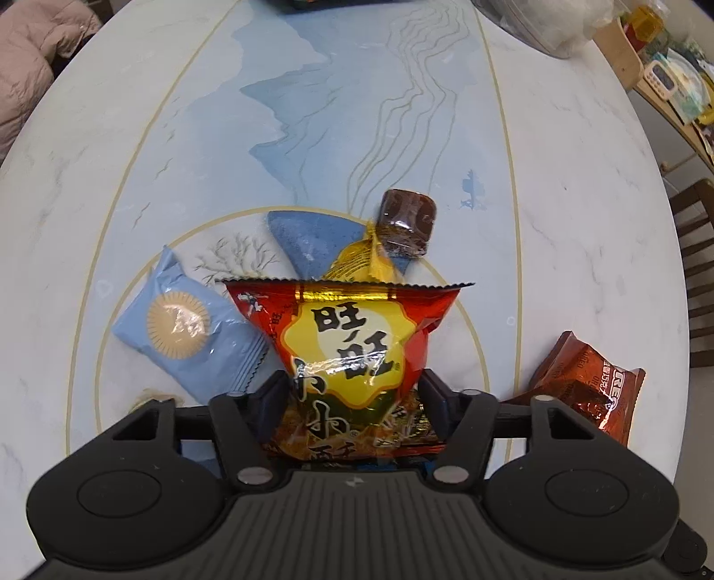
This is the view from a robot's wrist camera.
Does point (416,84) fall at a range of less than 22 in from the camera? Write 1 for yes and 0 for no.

1

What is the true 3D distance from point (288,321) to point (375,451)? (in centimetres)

6.3 cm

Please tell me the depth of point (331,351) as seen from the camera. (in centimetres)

11.8 cm

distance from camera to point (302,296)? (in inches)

5.0 in

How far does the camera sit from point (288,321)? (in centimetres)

12.3 cm

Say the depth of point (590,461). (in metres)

0.053 m

